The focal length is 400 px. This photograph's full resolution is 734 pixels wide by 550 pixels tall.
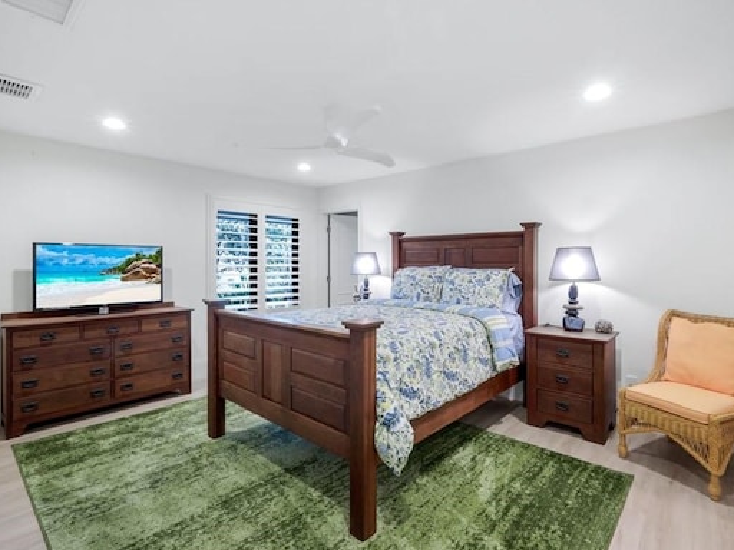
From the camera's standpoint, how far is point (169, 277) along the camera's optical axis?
480 centimetres

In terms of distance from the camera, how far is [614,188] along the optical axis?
11.0ft

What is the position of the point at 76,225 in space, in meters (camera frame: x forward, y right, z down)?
(4.17, -2.83, -0.49)

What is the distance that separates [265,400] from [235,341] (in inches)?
22.7

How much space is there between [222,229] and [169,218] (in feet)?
2.05

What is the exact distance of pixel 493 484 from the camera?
2463 mm

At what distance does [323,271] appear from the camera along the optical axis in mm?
6335

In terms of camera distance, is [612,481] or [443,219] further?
[443,219]

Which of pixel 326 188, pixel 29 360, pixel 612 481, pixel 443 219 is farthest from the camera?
pixel 326 188

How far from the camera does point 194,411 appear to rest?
12.7 feet

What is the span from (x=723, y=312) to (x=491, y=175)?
2.34m

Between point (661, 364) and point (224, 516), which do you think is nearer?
point (224, 516)

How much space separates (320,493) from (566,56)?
9.51 feet

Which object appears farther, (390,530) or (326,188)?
(326,188)

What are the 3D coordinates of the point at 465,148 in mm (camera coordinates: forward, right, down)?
(3947, 989, -1269)

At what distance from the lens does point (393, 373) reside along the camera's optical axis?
91.0 inches

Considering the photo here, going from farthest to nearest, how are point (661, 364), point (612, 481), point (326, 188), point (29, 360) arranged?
point (326, 188), point (29, 360), point (661, 364), point (612, 481)

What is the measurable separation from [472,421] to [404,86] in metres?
2.76

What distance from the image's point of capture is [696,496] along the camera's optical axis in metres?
2.26

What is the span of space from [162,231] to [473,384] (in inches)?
150

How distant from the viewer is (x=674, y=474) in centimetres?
249

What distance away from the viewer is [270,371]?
2.82 meters

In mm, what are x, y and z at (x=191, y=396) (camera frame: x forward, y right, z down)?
(4323, -1797, 1249)
